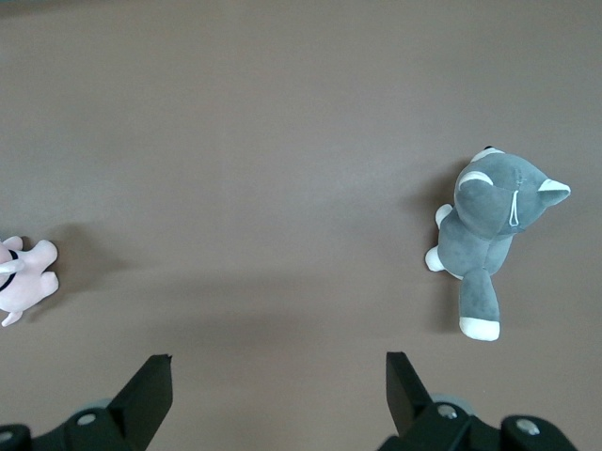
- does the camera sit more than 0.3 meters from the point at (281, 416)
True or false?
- True.
